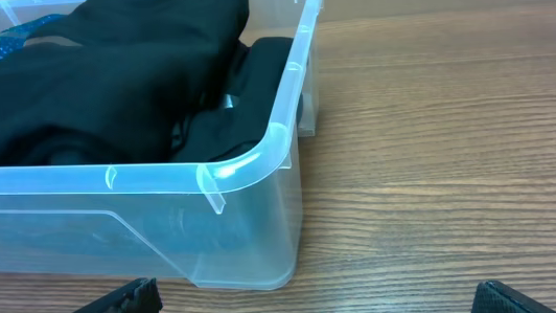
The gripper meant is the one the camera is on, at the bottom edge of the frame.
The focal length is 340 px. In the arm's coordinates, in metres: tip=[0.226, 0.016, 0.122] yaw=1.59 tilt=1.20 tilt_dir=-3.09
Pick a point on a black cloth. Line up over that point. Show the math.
Black cloth: at (121, 71)
Where the gripper would land: below the picture
Gap right in the picture ≈ -0.116 m
Gap up in the picture ≈ 0.142 m
Picture right, in the arm's axes = (cos(yaw), sin(yaw)) = (cos(1.59), sin(1.59)) = (-0.019, 1.000)
Picture up, in the arm's axes = (-sin(yaw), cos(yaw)) = (-1.000, -0.019)
Move = gap right * picture right + gap up * picture up = -0.116 * (-0.019, 1.000) + 0.142 * (-1.000, -0.019) = (-0.140, -0.119) m
Target = tip + move = (0.226, 0.016) + (-0.140, -0.119) = (0.086, -0.103) m
Length of the move = sqrt((-0.140)^2 + (-0.119)^2) = 0.184 m
Lined up before moving (within 0.02 m)? 0.184 >= 0.02, so no
